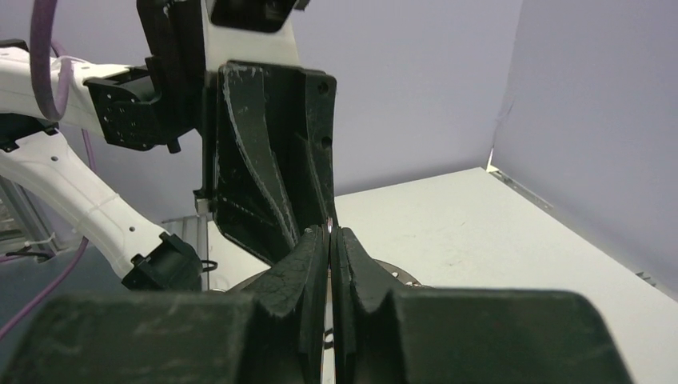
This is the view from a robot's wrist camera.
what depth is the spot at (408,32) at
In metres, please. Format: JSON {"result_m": 0.696}
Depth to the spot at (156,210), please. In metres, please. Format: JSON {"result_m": 0.730}
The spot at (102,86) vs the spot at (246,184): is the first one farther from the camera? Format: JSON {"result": true}
